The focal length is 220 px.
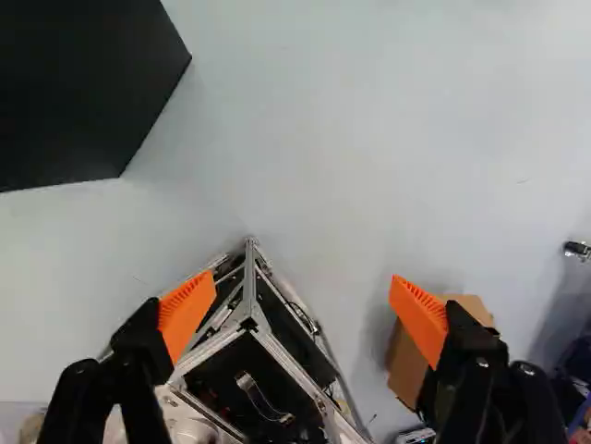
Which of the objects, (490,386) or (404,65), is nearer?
(490,386)

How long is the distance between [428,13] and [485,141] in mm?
602

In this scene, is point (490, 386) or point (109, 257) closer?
point (490, 386)

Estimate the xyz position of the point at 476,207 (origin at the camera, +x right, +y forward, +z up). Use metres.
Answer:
(0.890, 1.118, 0.120)

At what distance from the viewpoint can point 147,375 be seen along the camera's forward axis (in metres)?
0.098

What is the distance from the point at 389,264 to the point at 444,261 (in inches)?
13.13

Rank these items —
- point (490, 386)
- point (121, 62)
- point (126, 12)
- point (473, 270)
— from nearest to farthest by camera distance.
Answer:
point (490, 386) < point (126, 12) < point (121, 62) < point (473, 270)

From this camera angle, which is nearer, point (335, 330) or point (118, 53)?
point (118, 53)

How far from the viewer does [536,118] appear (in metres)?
1.063

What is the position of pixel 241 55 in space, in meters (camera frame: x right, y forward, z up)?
(-0.205, 0.723, 0.580)

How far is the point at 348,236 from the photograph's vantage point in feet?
3.286

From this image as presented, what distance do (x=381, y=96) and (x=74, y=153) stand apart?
38.64 inches

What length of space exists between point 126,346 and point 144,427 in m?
0.040

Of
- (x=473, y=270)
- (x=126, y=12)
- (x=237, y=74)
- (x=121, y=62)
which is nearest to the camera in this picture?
(x=126, y=12)

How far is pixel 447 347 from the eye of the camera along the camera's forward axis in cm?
11.1

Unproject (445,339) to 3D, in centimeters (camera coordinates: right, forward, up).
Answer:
(7.4, 11.3, -5.7)

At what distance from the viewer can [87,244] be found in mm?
769

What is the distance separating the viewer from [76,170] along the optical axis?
54.2 centimetres

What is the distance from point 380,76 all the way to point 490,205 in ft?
2.874

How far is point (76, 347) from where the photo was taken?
85.7cm

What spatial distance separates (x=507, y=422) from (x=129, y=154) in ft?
3.152

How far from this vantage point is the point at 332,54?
2.565 ft

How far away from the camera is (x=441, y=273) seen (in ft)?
3.876
